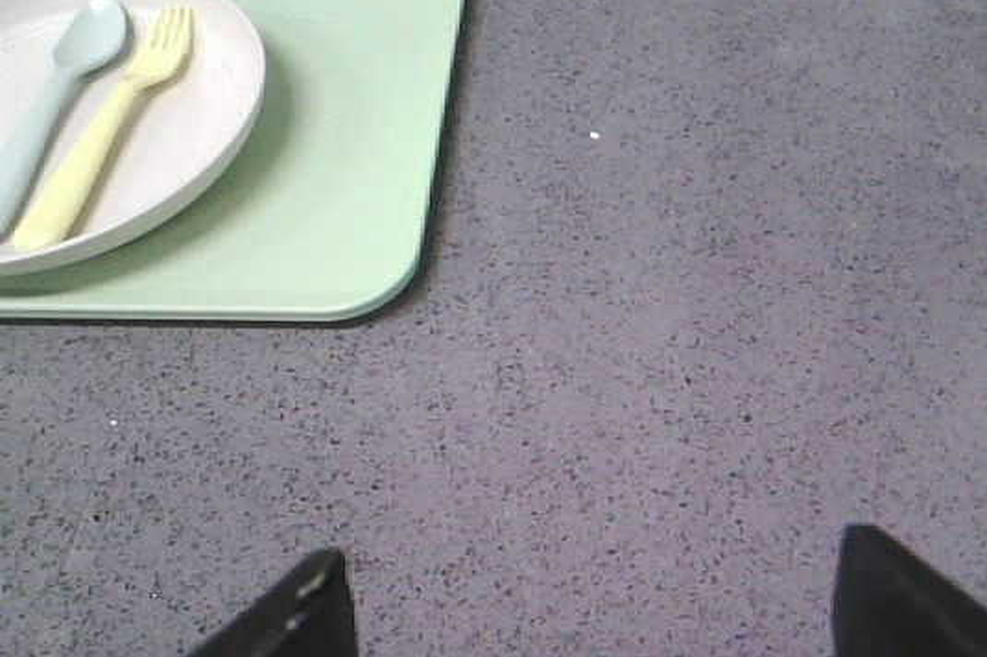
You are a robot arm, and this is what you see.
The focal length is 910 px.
(1) After mirroring the image top-to-bottom, is the cream plate at 194,120 on the right or left side?
Solution: left
(2) To push the light-green tray at 305,231 aside, should the gripper travel along the left or right part of the frame?
Solution: left
(3) Of two statements, 'the light-green tray at 305,231 is left of the centre' and 'the light-green tray at 305,231 is right of the centre', which is false, the second or the first?
Solution: the second
(4) Where should a highlight box go to cover the yellow fork at 157,63, left or right?
Solution: left
